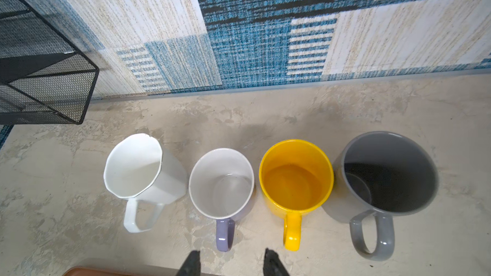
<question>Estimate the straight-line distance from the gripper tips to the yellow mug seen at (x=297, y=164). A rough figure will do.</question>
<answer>approx 0.21 m</answer>
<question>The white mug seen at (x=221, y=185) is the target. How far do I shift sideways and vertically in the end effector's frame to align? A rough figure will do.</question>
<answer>0.01 m to the left and 0.09 m down</answer>
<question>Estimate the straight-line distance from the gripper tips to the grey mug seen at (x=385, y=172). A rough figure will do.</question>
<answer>approx 0.23 m</answer>
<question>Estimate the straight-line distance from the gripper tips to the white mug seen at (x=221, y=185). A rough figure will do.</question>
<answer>approx 0.22 m</answer>
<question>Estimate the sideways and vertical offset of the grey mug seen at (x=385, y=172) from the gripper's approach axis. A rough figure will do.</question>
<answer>0.19 m to the right and 0.03 m down</answer>
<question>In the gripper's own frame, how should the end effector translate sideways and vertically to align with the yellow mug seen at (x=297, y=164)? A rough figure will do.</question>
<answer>0.10 m to the right and 0.04 m down</answer>
